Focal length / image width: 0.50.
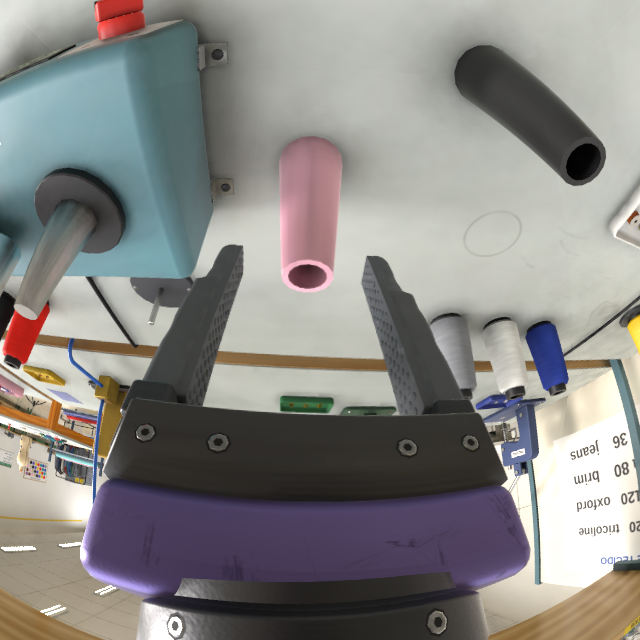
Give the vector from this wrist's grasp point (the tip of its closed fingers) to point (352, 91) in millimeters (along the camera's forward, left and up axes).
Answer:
(22, -32, 134)

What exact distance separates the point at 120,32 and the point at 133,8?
0.063 feet

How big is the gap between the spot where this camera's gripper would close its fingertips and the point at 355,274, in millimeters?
210

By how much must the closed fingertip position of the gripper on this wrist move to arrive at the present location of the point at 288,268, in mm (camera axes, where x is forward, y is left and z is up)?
(6, 9, -1)

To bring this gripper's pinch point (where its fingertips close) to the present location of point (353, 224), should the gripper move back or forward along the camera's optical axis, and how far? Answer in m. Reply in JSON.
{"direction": "forward", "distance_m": 0.136}

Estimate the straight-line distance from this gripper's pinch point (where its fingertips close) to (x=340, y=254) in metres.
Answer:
0.18

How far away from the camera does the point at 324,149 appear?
0.21m

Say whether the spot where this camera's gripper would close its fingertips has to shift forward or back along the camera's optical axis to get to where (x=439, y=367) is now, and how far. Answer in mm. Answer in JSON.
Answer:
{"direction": "back", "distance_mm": 70}

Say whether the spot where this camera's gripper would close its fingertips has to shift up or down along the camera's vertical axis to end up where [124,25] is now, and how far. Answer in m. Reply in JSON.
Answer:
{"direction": "up", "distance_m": 0.125}

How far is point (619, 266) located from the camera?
0.33 m

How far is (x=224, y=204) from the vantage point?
277mm

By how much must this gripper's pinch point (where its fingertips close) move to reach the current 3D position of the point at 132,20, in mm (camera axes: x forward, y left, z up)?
(-71, 90, 128)

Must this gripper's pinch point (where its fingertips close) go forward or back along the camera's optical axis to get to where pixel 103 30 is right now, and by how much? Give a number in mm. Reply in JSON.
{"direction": "back", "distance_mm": 75}

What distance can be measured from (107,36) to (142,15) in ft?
0.07

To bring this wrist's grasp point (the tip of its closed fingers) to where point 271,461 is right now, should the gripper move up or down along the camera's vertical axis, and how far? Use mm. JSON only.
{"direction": "down", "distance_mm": 55}

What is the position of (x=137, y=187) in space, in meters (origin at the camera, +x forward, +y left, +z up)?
(0.155, 0.106, 0.077)

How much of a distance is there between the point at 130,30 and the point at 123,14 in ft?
0.05

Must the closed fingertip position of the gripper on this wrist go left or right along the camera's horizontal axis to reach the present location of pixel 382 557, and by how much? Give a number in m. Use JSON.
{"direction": "right", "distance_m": 0.018}

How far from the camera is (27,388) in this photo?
90.1 centimetres

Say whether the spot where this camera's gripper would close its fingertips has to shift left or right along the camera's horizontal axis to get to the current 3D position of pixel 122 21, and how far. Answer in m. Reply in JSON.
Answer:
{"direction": "left", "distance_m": 0.094}
